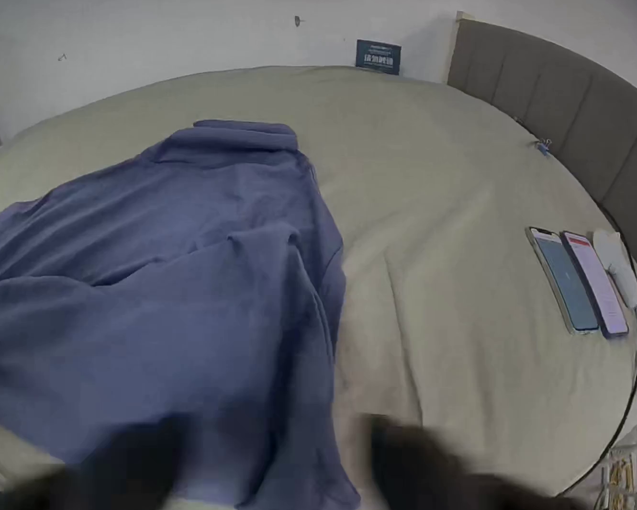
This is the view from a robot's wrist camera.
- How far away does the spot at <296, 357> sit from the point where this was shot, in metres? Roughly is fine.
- approx. 0.18 m
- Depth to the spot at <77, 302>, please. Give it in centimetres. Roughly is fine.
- approx. 18 cm
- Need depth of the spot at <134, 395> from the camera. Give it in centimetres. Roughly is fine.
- approx. 15 cm
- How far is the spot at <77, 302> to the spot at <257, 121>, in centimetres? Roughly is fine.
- approx. 36 cm
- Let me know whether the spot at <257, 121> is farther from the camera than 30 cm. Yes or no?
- yes
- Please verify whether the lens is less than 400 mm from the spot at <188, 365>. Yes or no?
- yes
